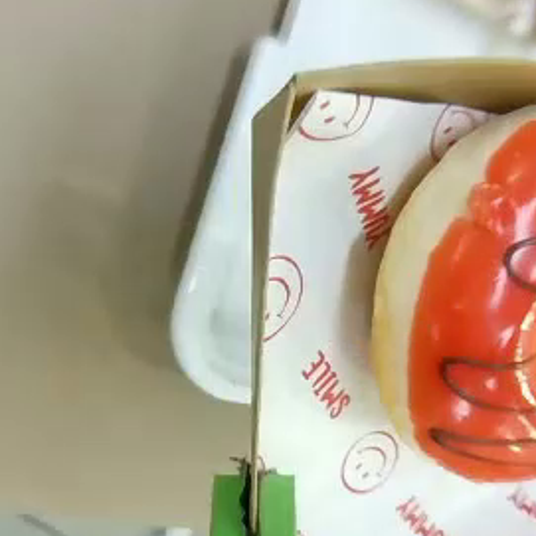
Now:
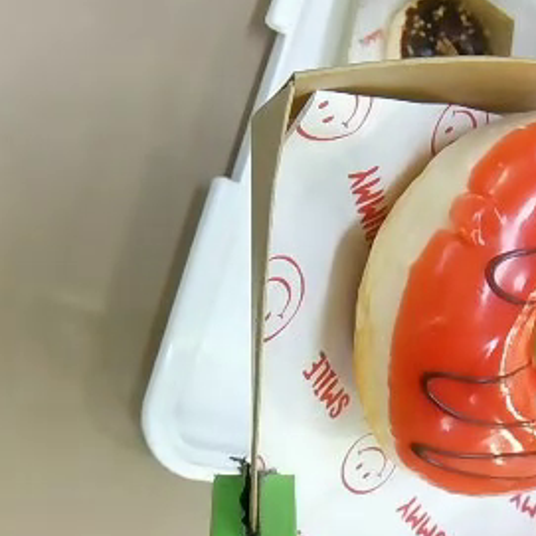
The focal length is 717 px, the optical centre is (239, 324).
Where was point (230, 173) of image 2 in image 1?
[274, 36]
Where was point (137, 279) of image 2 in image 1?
[166, 164]
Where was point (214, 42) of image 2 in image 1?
out of view
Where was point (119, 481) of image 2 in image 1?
[146, 407]
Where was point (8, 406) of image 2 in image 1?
[13, 316]
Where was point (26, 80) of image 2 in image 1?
out of view
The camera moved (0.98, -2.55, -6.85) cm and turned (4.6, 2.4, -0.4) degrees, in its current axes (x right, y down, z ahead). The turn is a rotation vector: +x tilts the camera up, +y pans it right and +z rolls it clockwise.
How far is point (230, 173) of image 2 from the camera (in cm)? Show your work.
In image 1: (274, 36)
Lens distortion: too large to triangulate
Depth ≈ 43.9 cm
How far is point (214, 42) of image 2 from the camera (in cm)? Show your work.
In image 1: out of view, so can't triangulate
Depth ≈ 41.8 cm
